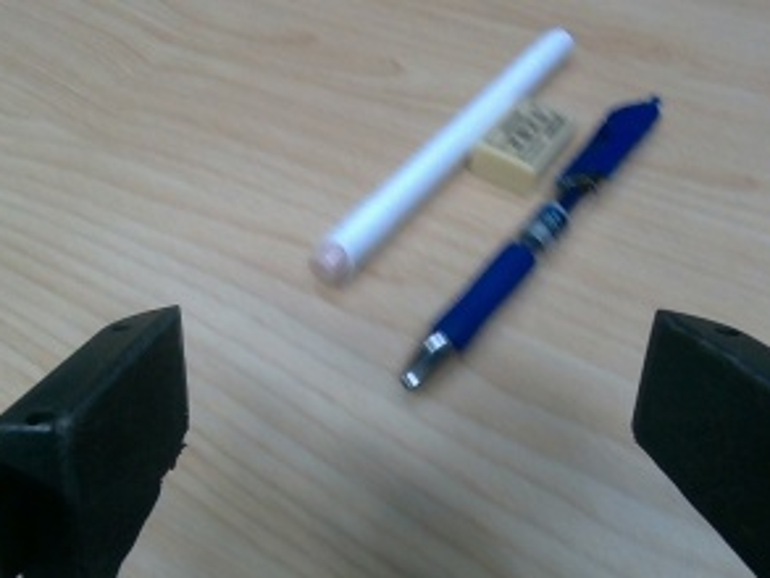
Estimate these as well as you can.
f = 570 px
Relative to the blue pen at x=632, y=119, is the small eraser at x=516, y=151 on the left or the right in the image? left
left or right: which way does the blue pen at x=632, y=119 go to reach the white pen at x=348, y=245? left
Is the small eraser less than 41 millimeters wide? yes
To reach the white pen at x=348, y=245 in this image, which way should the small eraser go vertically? down
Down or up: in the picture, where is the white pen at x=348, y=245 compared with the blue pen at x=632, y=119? down
